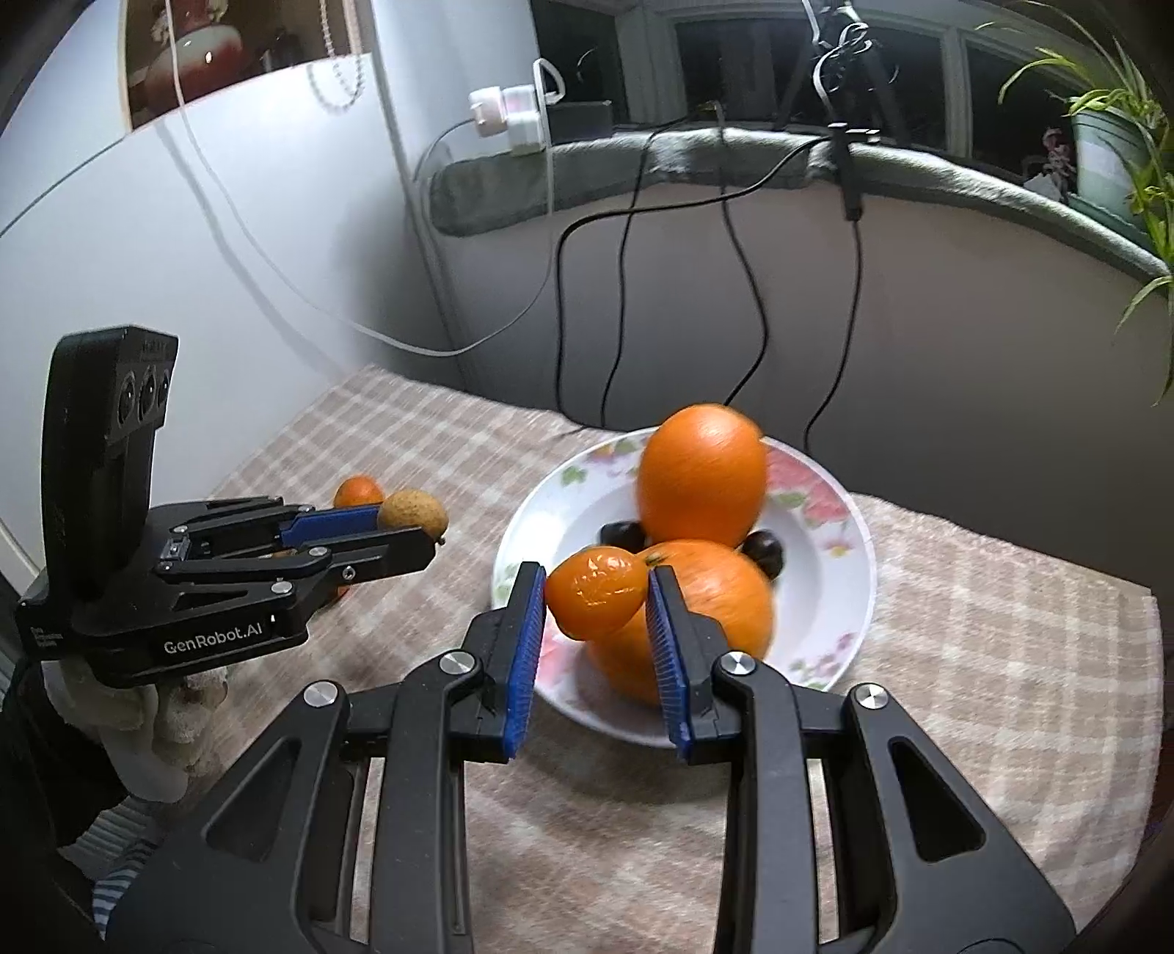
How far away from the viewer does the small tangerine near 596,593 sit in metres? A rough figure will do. Roughly 0.11m
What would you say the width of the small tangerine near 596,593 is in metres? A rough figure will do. Roughly 0.03m
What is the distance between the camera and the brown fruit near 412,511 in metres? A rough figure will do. Roughly 0.17m
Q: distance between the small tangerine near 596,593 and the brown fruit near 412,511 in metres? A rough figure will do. Roughly 0.10m
